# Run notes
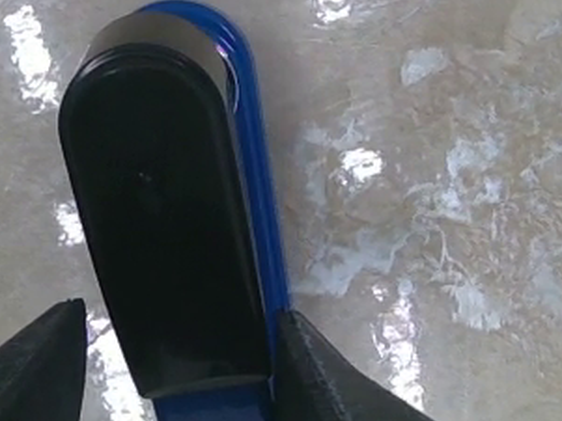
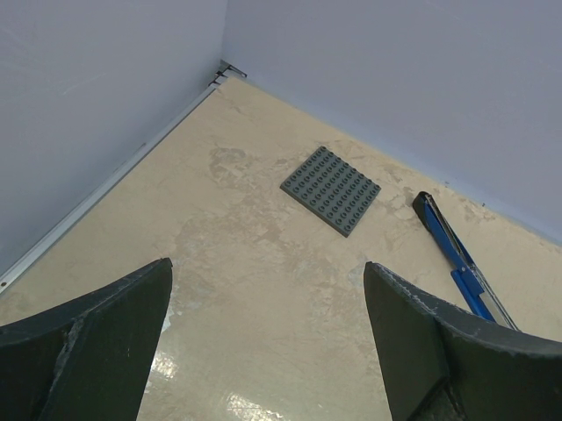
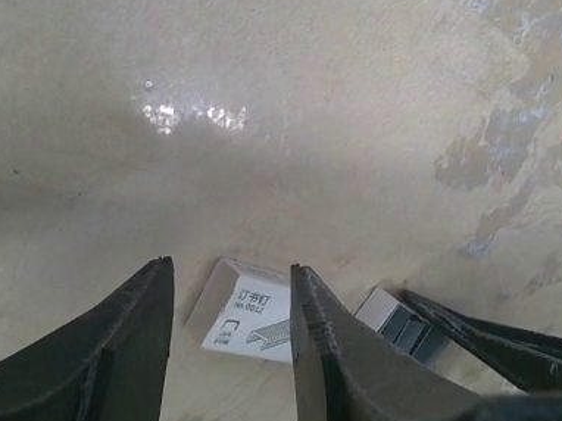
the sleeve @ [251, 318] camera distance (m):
0.207
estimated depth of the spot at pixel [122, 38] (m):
0.158
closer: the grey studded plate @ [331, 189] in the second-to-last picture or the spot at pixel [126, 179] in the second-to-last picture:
spot at pixel [126, 179] in the second-to-last picture
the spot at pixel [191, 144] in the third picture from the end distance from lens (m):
0.112
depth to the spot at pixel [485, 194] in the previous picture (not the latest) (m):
0.658
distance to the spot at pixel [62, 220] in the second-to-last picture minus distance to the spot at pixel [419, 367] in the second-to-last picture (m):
0.328
